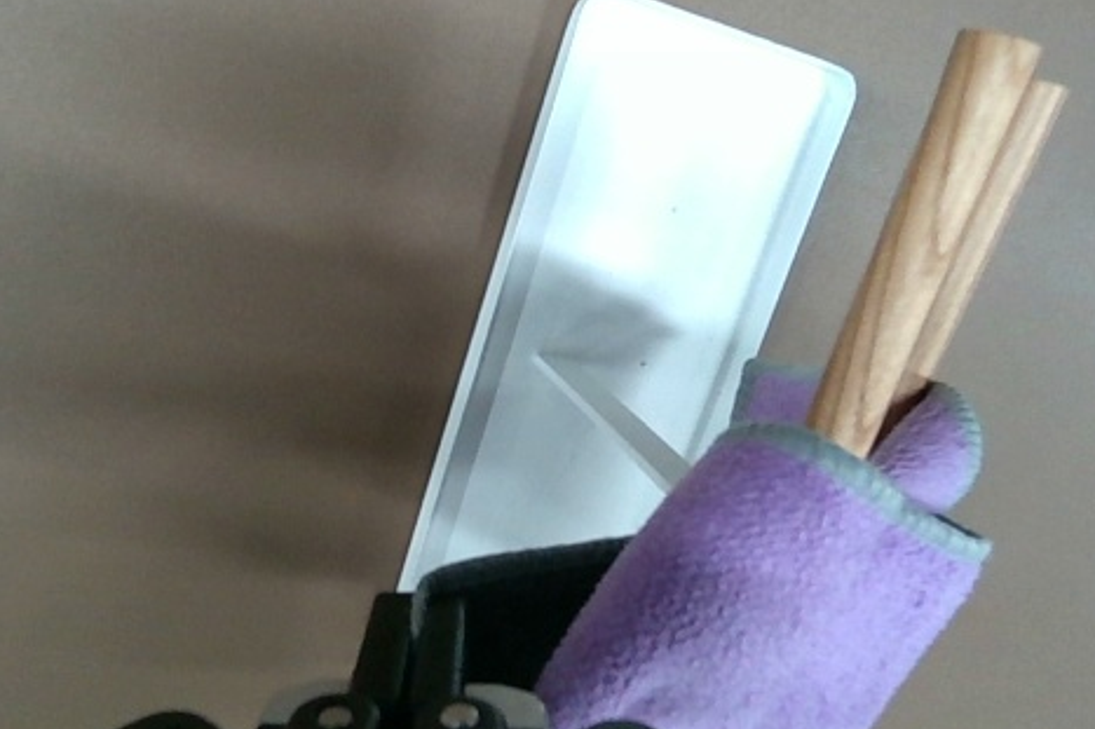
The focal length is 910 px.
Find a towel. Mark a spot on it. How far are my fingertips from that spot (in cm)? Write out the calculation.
Where the fingertips would meet: at (419, 681), depth ≈ 16.4 cm
Towel: at (763, 620), depth ≈ 18.3 cm
Ahead = object depth - fingertip depth = 18.3 - 16.4 = 1.9 cm
Right of the fingertips ≈ 6.8 cm
Down from the fingertips ≈ -0.5 cm
Straight-line distance = √(ahead² + right² + down²) = √(1.9² + 6.8² + (-0.5)²) = 7.1 cm
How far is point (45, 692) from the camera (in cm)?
30.4
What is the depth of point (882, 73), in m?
0.318
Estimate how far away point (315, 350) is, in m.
0.291
